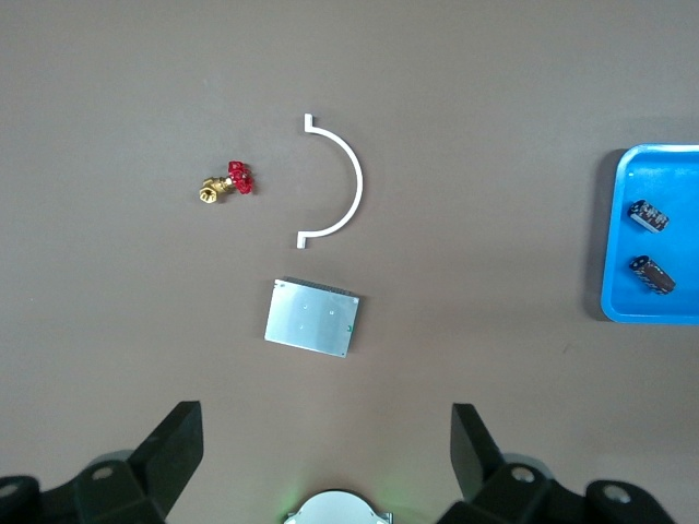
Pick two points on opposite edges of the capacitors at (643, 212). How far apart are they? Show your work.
Physical size ≈ 5.6 cm
Edges: (632, 204), (663, 227)
Size in pixels = √((663 − 632)² + (227 − 204)²) = 39 px
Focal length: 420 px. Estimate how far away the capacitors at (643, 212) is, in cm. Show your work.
Depth = focal length × physical size ÷ size in pixels = 420 × 5.6 ÷ 39 = 60.3 cm
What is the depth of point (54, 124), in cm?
64.9
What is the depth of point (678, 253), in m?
0.646
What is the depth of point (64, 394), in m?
0.724
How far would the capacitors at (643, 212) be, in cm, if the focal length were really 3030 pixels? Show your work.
Depth = focal length × physical size ÷ size in pixels = 3030 × 5.6 ÷ 39 = 435.1 cm
